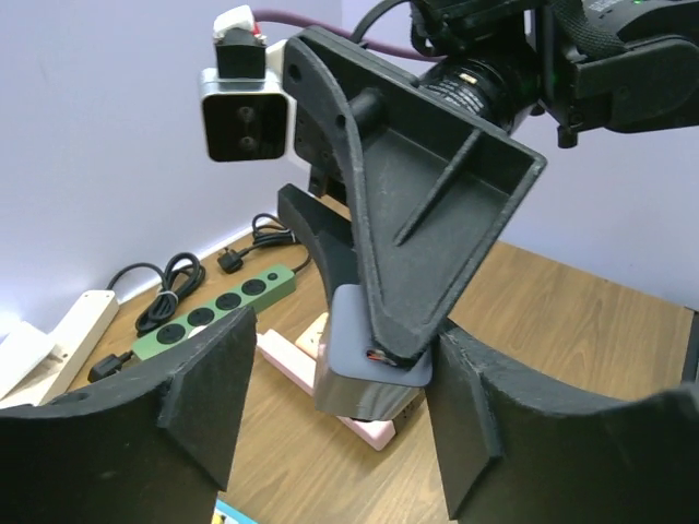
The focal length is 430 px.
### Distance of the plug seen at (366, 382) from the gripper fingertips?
Approximately 42mm.

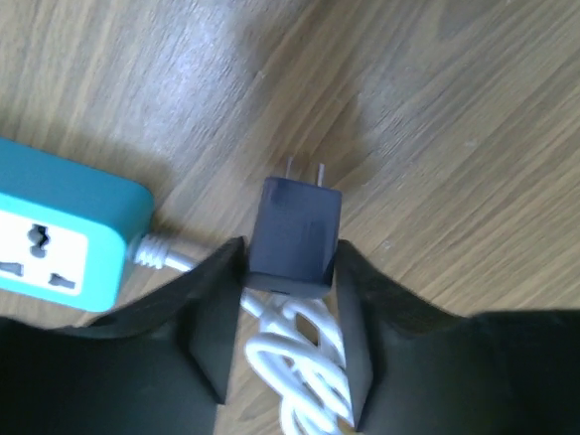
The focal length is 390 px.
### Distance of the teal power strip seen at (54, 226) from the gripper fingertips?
Approximately 85mm.

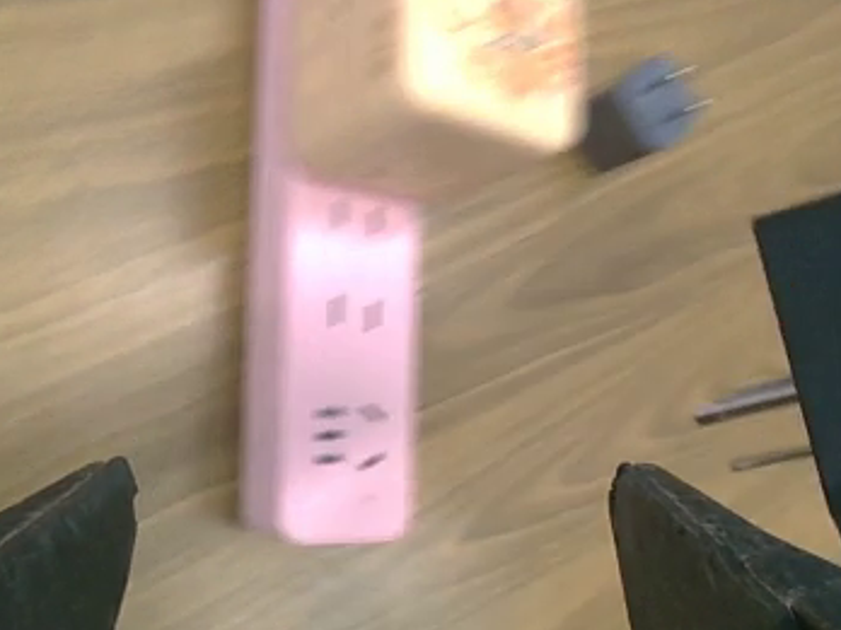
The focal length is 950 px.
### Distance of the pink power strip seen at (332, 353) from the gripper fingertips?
Approximately 119mm.

